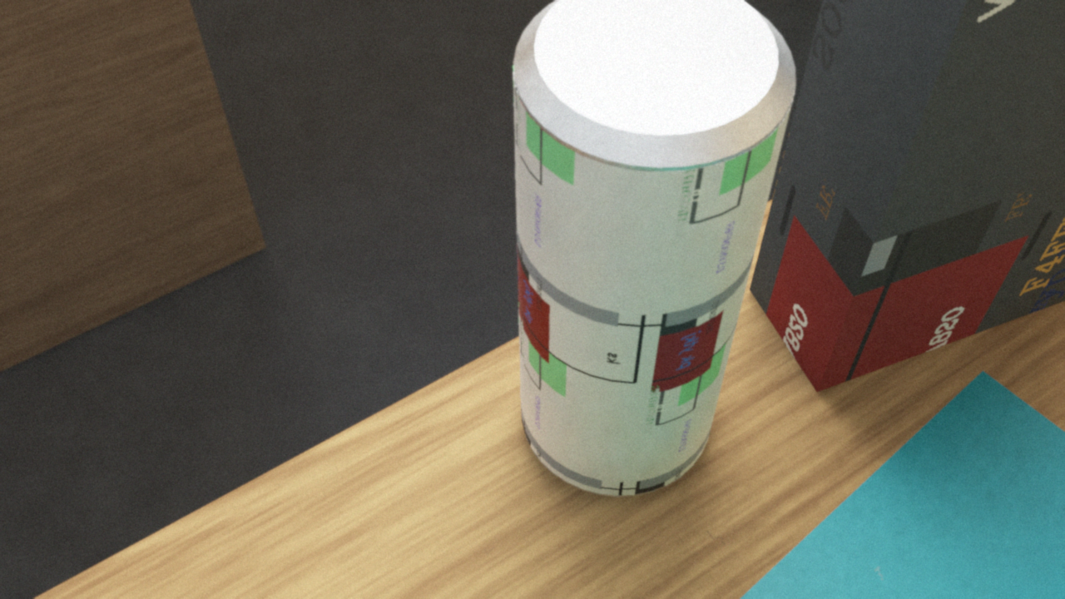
i need the depth for the can located at (638,225)
Answer:
Approximately 20 cm.
Work out how far the can located at (638,225) is from the spot at pixel (511,172).
Answer:
Approximately 143 cm.
please estimate depth for the spot at pixel (511,172)
Answer:
Approximately 162 cm.
What depth would a depth sensor at the camera report for the spot at pixel (624,264)?
Answer:
Approximately 21 cm.
how far away is the spot at pixel (899,331) from the camera in this shot
Answer:
Approximately 31 cm.
Of the spot at pixel (851,368) and the spot at pixel (646,193), which one is farther from the camera?
Answer:
The spot at pixel (851,368).
Say the depth of the spot at pixel (771,246).
Answer:
Approximately 31 cm.
